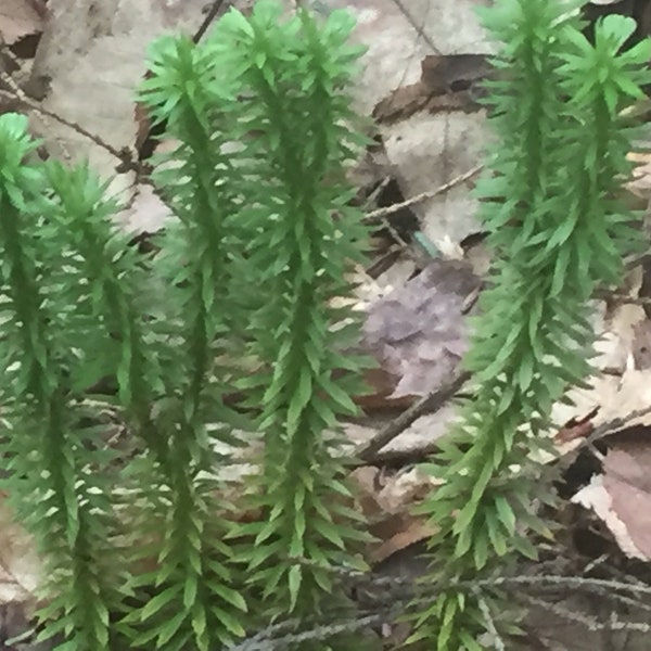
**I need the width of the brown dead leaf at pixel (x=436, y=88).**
Around 0.012 meters.

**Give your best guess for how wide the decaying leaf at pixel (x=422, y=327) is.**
Around 0.020 meters.

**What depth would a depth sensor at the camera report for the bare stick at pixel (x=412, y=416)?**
Around 0.274 meters.

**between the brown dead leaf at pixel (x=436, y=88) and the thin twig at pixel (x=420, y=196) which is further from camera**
The brown dead leaf.

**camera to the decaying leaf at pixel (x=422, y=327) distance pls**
Around 0.319 meters.

